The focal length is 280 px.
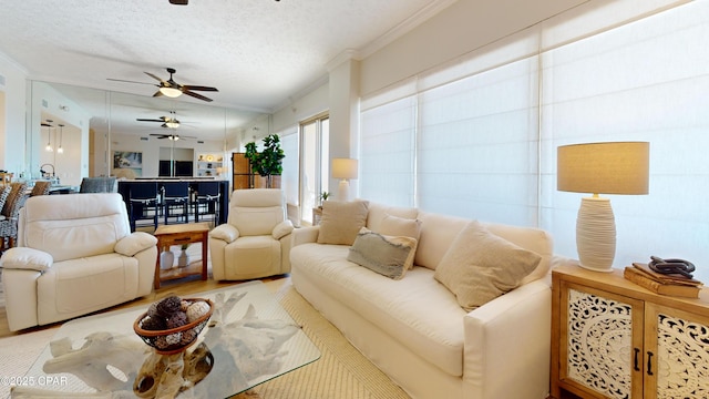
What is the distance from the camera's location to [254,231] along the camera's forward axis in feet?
11.5

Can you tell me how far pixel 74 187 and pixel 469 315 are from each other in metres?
7.58

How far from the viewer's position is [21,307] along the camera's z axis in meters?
2.03

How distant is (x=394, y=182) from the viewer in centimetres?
341

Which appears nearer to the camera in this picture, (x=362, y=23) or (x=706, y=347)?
(x=706, y=347)

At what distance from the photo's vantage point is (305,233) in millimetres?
2969

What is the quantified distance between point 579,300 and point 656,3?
1684mm

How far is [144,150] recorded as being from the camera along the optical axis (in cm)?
685

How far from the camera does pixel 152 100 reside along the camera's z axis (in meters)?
6.22

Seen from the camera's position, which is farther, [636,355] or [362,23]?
[362,23]

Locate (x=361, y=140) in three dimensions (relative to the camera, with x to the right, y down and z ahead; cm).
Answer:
(10, -84, 396)

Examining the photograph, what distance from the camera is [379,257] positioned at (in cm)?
211

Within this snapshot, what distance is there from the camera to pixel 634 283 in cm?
131

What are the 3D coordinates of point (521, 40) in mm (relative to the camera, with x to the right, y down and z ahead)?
(1283, -1223, 2150)

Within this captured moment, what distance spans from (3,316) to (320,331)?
8.66ft

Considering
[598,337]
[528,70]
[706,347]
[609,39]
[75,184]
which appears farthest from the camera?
[75,184]

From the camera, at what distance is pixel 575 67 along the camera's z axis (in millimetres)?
1867

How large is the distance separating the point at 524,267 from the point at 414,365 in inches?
31.1

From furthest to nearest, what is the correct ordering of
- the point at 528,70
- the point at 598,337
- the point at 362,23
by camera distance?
the point at 362,23 → the point at 528,70 → the point at 598,337

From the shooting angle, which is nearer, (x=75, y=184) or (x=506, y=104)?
(x=506, y=104)

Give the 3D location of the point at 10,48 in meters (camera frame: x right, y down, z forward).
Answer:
(-4.88, -2.15, 3.96)

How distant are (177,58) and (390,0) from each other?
10.6 feet

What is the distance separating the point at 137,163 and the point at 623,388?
338 inches
